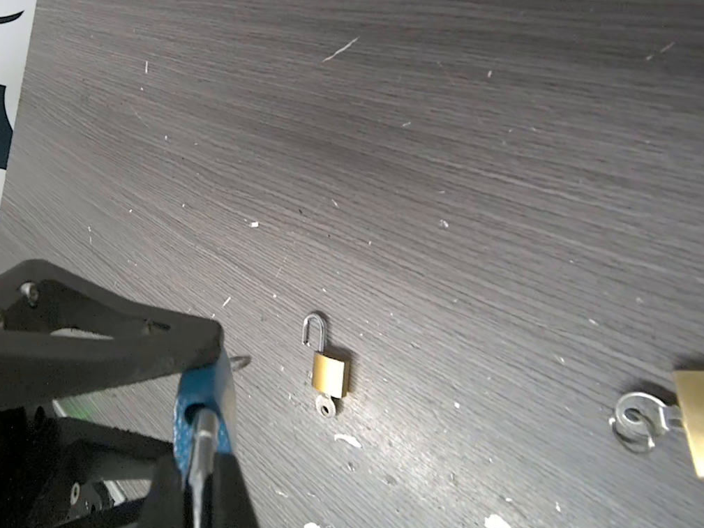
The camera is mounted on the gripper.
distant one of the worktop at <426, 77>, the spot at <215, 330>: worktop at <426, 77>
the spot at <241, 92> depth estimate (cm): 32.0
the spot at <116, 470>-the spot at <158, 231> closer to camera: spot at <116, 470>
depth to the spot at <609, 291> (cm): 23.9
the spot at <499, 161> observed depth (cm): 25.4
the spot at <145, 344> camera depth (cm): 11.9
